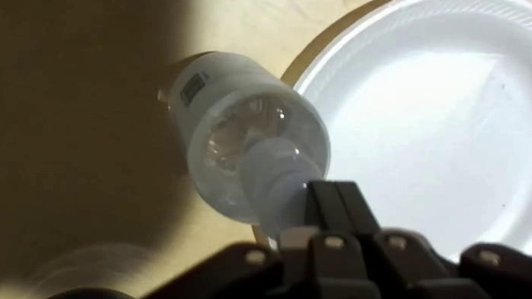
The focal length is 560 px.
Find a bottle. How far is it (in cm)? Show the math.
Pixel: (250, 126)
Edges: (204, 199), (286, 86)
Apparent span = √((286 − 204)² + (199 − 86)²) = 140 px
Actual span ≈ 5.4 cm
Distance = focal length × actual span ÷ apparent span = 560 × 5.4 ÷ 140 = 21.6 cm
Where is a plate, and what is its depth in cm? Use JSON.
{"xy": [450, 88], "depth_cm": 33.4}
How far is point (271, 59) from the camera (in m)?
0.308
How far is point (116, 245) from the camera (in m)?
0.323
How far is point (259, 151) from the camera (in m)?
0.206
